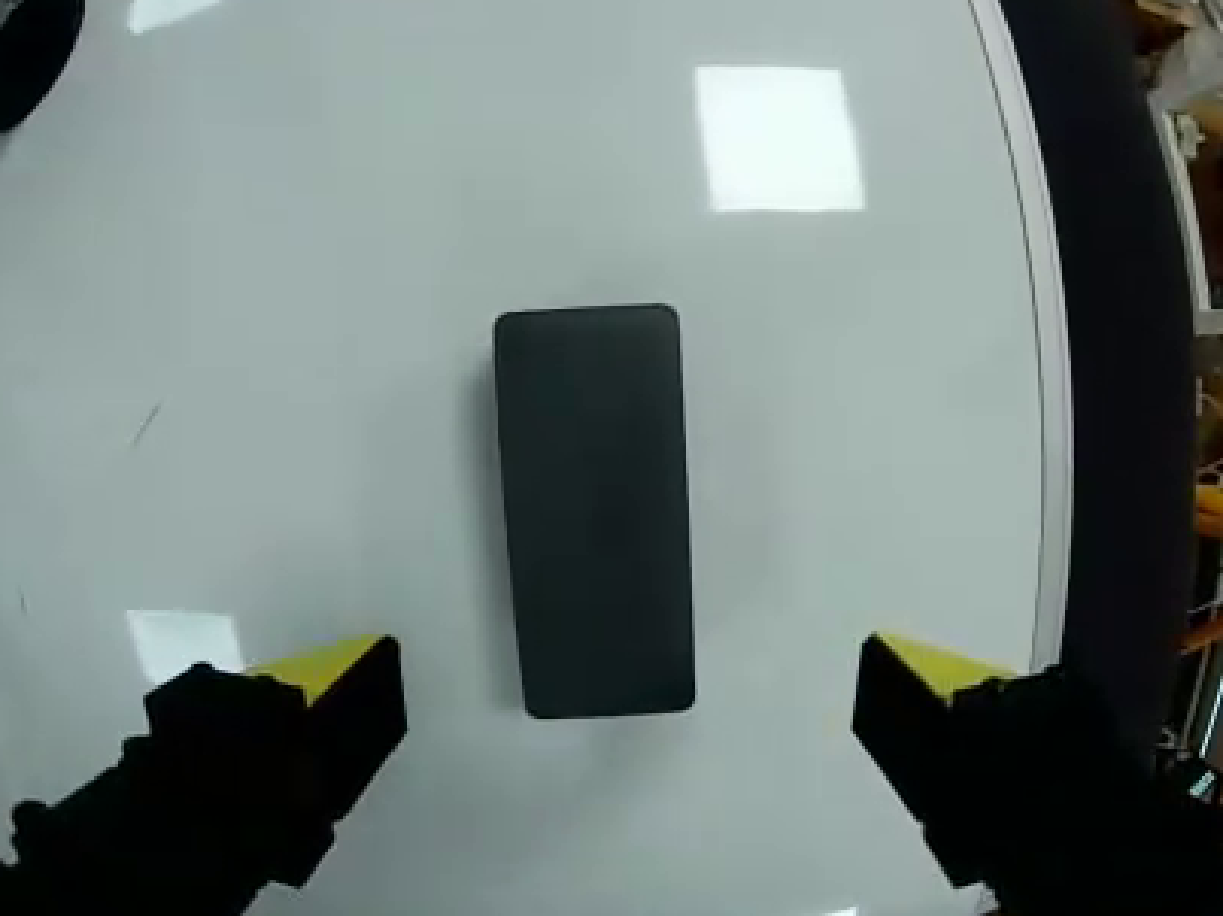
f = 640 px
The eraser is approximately 4.5 centimeters in width.
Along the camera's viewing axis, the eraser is 15.7 centimeters out.
